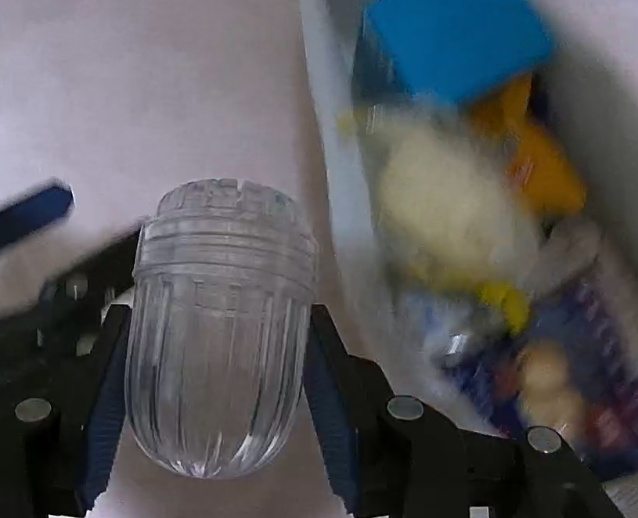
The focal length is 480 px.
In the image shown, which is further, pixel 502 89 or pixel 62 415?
pixel 502 89

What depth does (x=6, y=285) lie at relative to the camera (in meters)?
0.252

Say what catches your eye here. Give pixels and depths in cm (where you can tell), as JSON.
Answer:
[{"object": "bin", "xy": [322, 59]}, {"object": "dark blue snack bag", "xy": [592, 380]}, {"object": "blue box", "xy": [455, 35], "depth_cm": 18.1}, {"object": "orange packet", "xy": [534, 160], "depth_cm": 17.8}, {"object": "clear ribbed plastic jar", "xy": [221, 333]}]

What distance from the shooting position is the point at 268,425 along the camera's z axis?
10.6cm

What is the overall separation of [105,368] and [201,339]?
2.3 cm

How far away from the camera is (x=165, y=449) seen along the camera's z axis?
98 millimetres

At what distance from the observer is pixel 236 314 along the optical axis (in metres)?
0.106

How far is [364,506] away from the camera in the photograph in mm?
75

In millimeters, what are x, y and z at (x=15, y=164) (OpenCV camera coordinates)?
(-236, -70, 312)

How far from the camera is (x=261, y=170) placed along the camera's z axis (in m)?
0.283

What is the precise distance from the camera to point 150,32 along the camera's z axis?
39.3cm

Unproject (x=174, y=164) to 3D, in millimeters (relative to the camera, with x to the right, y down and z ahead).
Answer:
(-93, -61, 293)

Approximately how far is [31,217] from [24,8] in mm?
565

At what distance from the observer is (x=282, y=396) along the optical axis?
108mm

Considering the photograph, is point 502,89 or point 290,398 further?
point 502,89

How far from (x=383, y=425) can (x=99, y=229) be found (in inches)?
9.55

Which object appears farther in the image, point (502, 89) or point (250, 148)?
point (250, 148)

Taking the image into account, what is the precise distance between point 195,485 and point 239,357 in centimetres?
12.0
